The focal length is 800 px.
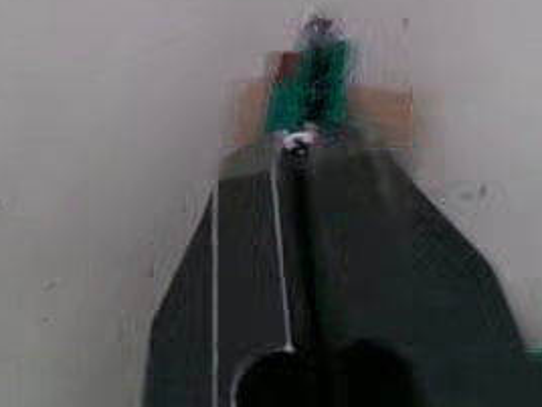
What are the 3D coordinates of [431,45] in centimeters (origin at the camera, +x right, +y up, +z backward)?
(2.4, 2.3, -11.7)

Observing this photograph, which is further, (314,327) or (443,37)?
(443,37)

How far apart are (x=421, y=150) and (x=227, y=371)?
0.168ft

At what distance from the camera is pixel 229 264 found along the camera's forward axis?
0.080 m

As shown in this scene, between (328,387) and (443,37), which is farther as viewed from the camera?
(443,37)

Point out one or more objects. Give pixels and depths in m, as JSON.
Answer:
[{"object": "small green block", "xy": [308, 86], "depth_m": 0.094}]

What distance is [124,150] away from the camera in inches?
4.24

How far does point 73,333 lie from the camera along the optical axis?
0.096m

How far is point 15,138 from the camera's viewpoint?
10.8 centimetres

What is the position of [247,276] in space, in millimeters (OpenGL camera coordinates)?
(-2, -7, -76)

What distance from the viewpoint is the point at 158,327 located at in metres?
0.080

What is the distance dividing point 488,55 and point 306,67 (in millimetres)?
34

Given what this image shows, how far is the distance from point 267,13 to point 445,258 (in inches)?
2.29

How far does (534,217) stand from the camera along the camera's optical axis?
0.343ft

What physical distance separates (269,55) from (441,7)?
0.028 metres

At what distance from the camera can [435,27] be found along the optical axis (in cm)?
11.8

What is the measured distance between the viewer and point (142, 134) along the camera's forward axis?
0.109 m
